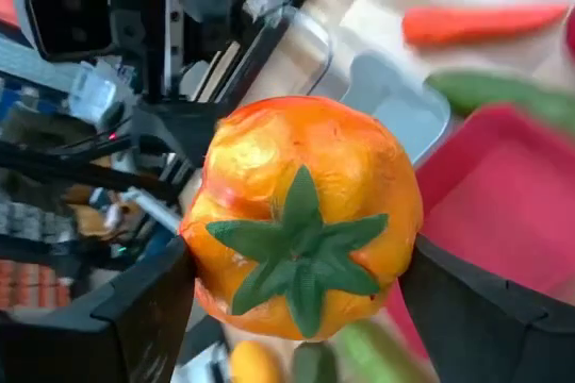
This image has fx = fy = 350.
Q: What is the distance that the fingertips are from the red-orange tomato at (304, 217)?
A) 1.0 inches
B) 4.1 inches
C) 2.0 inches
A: A
